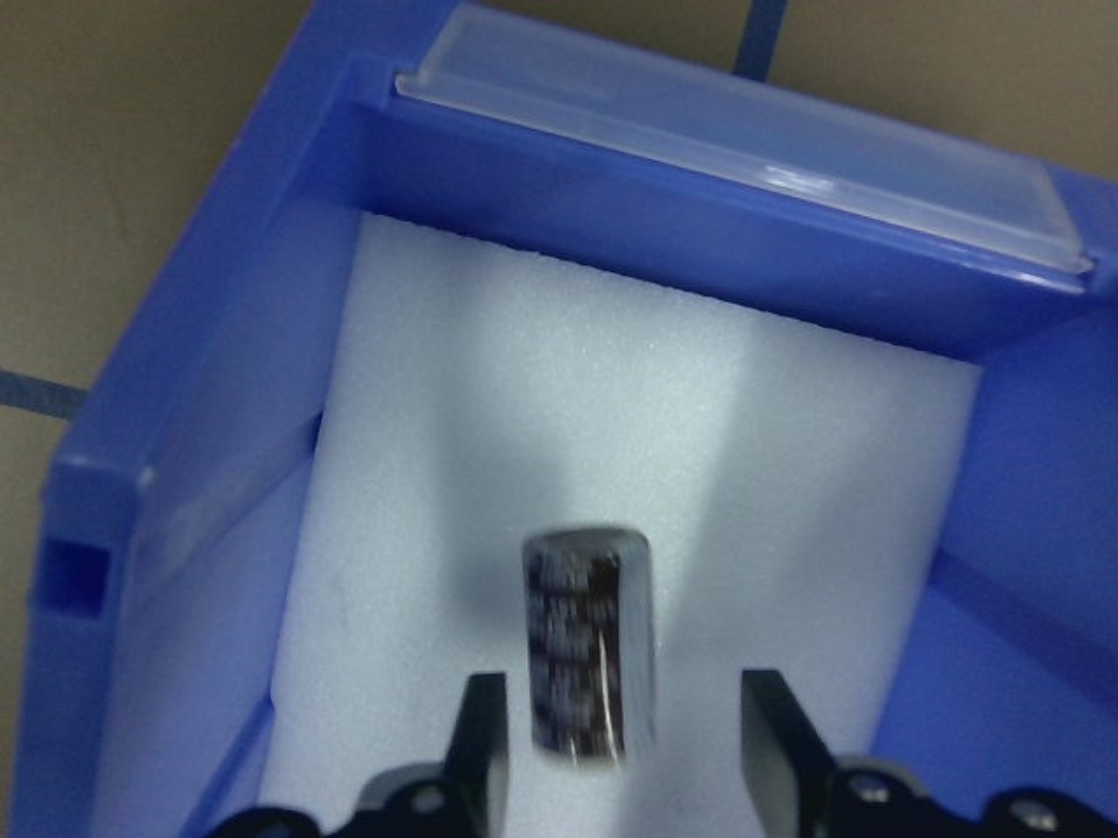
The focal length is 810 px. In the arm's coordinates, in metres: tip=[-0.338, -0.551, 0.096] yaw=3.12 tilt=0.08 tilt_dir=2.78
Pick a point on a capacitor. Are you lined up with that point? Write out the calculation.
Capacitor: pixel (587, 576)
Where the gripper would land: (608, 664)
Gap right in the picture ≈ -0.004 m
Gap up in the picture ≈ 0.020 m
Picture right, in the arm's axes = (cos(yaw), sin(yaw)) = (cos(3.12), sin(3.12)) = (-1.000, 0.022)
Picture up, in the arm's axes = (-sin(yaw), cos(yaw)) = (-0.022, -1.000)
Move = gap right · picture right + gap up · picture up = -0.004 · (-1.000, 0.022) + 0.020 · (-0.022, -1.000) = (0.004, -0.020) m
Target = tip + move = (-0.338, -0.551) + (0.004, -0.020) = (-0.334, -0.571) m
Length of the move = √(0.004² + (-0.020)²) = 0.02040 m
Lined up (within 0.02 m)? 0.02040 ≥ 0.02, so no
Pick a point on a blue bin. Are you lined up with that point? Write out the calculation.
Blue bin: pixel (886, 231)
Where the gripper would land: (608, 664)
Gap right in the picture ≈ 0.062 m
Gap up in the picture ≈ 0.096 m
Picture right, in the arm's axes = (cos(yaw), sin(yaw)) = (cos(3.12), sin(3.12)) = (-1.000, 0.022)
Picture up, in the arm's axes = (-sin(yaw), cos(yaw)) = (-0.022, -1.000)
Move = gap right · picture right + gap up · picture up = 0.062 · (-1.000, 0.022) + 0.096 · (-0.022, -1.000) = (-0.064, -0.095) m
Target = tip + move = (-0.338, -0.551) + (-0.064, -0.095) = (-0.402, -0.646) m
Length of the move = √((-0.064)² + (-0.095)²) = 0.115 m
Lined up (within 0.02 m)? 0.115 ≥ 0.02, so no
